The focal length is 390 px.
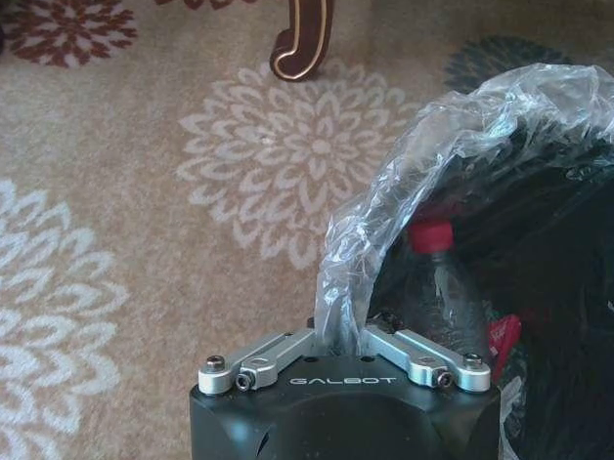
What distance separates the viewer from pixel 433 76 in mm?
763

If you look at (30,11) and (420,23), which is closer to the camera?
(30,11)

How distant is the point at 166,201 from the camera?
555 mm

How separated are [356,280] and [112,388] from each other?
40.0 cm

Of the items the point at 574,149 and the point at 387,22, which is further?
the point at 387,22

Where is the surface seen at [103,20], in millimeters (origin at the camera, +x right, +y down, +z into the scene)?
(-377, -389, 713)

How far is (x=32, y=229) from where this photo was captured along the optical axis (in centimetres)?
50.9

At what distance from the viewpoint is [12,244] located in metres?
0.495

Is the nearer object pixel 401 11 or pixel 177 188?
pixel 177 188

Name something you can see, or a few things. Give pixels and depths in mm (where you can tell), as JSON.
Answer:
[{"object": "red cap", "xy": [431, 236], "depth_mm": 210}, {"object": "clear liner", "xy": [456, 123]}]

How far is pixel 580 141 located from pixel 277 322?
39.0 cm

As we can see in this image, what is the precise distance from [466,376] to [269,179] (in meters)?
0.508

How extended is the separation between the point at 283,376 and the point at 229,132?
21.59 inches

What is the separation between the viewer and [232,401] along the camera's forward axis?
0.396ft

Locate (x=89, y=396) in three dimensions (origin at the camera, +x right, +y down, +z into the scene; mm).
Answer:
(-243, 186, 427)

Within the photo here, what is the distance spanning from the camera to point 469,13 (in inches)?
34.85

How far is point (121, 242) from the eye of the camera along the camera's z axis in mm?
516

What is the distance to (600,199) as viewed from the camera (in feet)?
0.693
